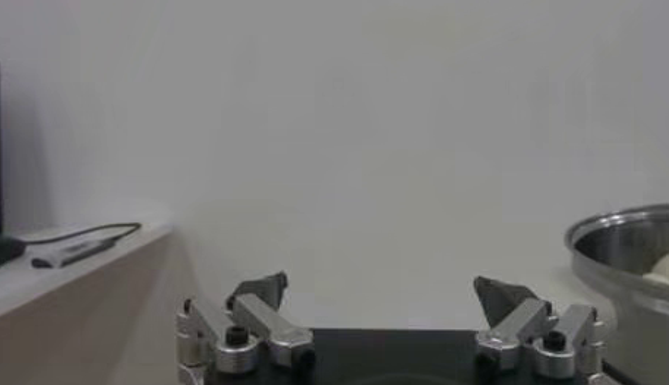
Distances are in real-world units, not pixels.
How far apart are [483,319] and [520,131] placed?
0.905 ft

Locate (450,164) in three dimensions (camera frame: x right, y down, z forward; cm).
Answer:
(16.3, -3.9, 66.6)

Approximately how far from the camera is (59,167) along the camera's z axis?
0.762m

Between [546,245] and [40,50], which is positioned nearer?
[546,245]

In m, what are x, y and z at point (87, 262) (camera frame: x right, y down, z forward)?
(-0.266, 0.075, 0.539)

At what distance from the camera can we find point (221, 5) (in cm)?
68.3

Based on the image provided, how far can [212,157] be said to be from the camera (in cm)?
71.9

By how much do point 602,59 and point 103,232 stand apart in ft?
2.301

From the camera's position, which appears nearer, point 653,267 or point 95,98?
point 653,267

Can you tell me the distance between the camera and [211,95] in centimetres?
70.6

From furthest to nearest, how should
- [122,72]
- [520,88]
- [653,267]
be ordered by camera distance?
[122,72] > [520,88] > [653,267]

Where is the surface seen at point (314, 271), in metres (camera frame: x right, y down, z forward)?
(-0.029, 0.116, 0.723)

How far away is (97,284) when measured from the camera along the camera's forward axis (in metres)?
0.778

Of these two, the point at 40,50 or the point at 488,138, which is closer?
the point at 488,138

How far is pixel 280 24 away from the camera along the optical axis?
26.52 inches

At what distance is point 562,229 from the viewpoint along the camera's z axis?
0.655 meters

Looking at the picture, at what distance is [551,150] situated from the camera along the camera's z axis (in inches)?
25.25

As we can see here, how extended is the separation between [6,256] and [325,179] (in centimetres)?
38.8

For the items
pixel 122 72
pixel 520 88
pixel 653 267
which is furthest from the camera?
pixel 122 72

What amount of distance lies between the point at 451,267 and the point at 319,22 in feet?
1.290

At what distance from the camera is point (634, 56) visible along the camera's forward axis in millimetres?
606

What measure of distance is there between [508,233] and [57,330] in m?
0.717

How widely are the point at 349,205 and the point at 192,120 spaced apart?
0.858 ft
